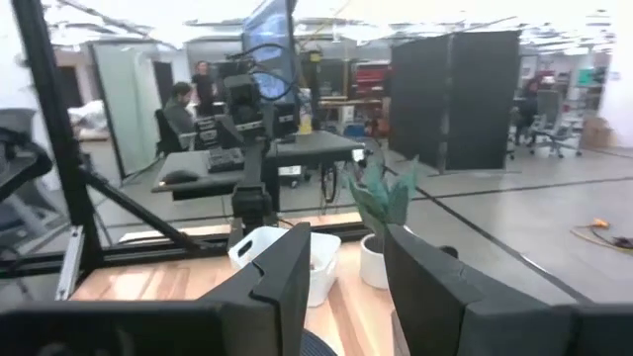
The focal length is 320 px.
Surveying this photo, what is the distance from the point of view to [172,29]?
13.423ft

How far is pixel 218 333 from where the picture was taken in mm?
35

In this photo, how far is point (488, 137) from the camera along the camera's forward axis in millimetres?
4005

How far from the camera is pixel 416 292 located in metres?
0.078

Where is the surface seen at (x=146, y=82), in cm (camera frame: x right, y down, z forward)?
(-230.1, -131.1, 431.3)

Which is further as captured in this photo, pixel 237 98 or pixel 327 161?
pixel 327 161

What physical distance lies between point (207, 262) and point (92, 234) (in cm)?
25.9

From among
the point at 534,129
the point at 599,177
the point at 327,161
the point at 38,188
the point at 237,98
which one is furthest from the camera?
the point at 534,129

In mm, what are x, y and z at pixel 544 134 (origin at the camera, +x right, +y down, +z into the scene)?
(3348, -653, 4672)

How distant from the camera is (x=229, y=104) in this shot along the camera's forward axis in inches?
23.28

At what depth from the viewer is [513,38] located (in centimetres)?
366.3

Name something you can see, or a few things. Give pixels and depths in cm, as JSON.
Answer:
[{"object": "seated person", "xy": [182, 112], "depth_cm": 349.7}]

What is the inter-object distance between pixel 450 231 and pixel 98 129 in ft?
15.004

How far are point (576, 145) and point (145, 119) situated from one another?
6196mm

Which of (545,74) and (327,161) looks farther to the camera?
(545,74)

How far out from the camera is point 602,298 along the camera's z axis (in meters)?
1.893

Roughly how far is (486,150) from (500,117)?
44.1 cm

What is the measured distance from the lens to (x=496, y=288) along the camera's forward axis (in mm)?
63
